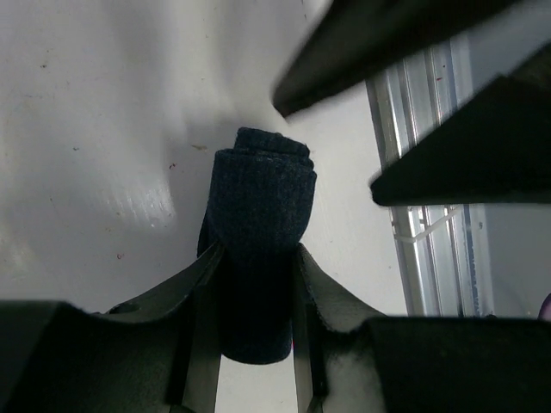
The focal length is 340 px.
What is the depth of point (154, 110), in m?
0.14
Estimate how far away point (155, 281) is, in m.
0.14
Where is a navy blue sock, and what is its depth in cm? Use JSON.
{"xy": [261, 206], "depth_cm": 12.1}
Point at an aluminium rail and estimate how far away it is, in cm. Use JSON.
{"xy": [430, 258], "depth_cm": 24.7}
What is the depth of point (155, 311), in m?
0.07
